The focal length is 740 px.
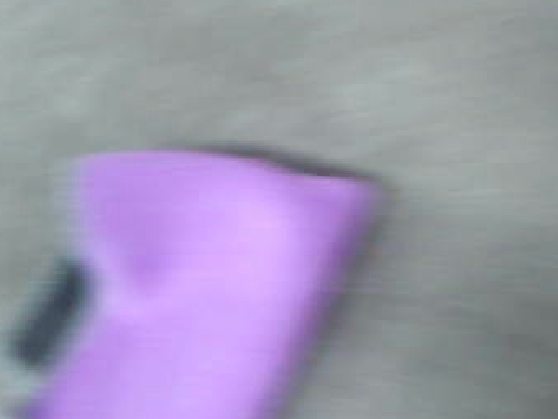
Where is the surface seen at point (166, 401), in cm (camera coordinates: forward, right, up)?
(26.5, -4.1, -7.0)

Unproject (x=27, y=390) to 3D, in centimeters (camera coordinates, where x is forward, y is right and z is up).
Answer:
(31.8, -10.9, -7.8)

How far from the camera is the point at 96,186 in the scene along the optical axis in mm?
304

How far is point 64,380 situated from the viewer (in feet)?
0.91

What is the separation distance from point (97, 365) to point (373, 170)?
127mm

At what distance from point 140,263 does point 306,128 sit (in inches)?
3.30

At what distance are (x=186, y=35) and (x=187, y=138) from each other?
0.05 m

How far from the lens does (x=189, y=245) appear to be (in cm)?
28.1

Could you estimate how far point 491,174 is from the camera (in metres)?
0.25

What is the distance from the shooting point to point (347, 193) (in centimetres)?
26.3

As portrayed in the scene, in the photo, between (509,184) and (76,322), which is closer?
(509,184)

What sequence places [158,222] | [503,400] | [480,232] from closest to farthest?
1. [503,400]
2. [480,232]
3. [158,222]

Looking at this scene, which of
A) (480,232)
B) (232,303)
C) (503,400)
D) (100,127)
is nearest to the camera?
(503,400)

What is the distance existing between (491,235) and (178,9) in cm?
18.8

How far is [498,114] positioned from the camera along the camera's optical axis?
260mm

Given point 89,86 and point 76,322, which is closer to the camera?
point 76,322

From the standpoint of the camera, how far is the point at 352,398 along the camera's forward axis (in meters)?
0.25

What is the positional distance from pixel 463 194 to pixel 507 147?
0.070ft

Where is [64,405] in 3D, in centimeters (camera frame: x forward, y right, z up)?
(27.3, -8.0, -7.3)

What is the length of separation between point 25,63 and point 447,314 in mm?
264

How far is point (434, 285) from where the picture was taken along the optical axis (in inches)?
9.81

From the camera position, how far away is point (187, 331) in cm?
27.3

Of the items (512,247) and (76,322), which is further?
(76,322)
